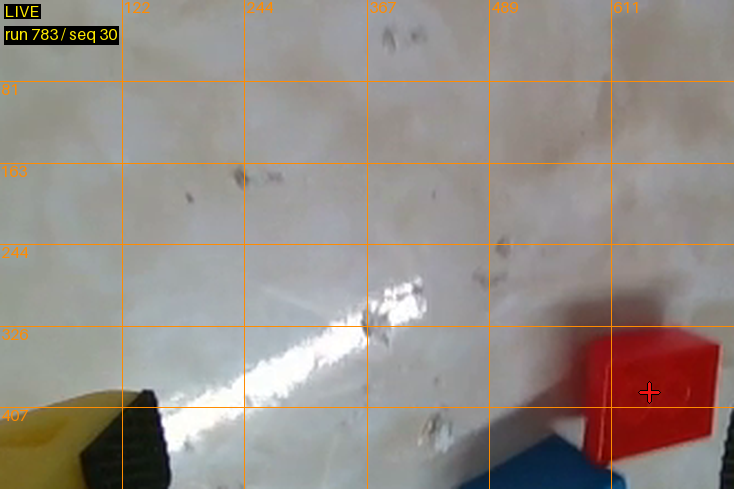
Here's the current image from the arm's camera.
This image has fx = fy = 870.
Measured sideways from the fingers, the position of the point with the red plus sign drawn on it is 6 centimeters to the right.
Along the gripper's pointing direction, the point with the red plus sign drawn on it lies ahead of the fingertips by 13 centimeters.
